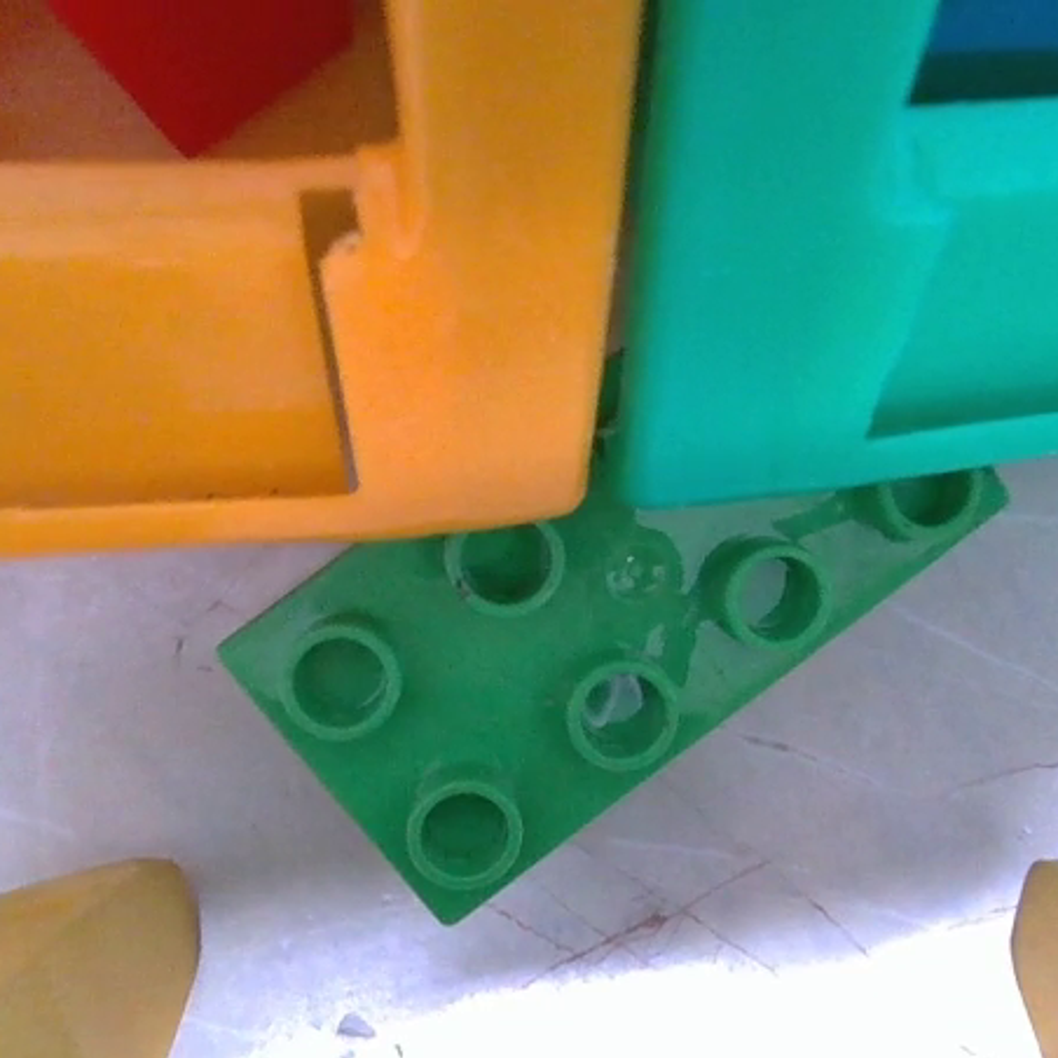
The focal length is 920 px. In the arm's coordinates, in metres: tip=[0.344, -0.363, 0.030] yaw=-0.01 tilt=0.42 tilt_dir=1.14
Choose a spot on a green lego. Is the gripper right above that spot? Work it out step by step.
Green lego: at (478, 689)
Going straight down, the gripper lands at: (592, 882)
Gap right in the image ≈ -0.013 m
Gap up in the image ≈ 0.026 m
Image right, in the arm's axes = (cos(yaw), sin(yaw)) = (cos(-0.01), sin(-0.01)) = (1.000, -0.010)
Image up, in the arm's axes = (-sin(yaw), cos(yaw)) = (0.010, 1.000)
Move = gap right * image right + gap up * image up = -0.013 * (1.000, -0.010) + 0.026 * (0.010, 1.000) = (-0.013, 0.026) m
Goal = tip + move = (0.344, -0.363) + (-0.013, 0.026) = (0.331, -0.337) m
Distance to move = sqrt((-0.013)^2 + 0.026^2) = 0.029 m
Lined up (within 0.02 m)? 0.029 >= 0.02, so no
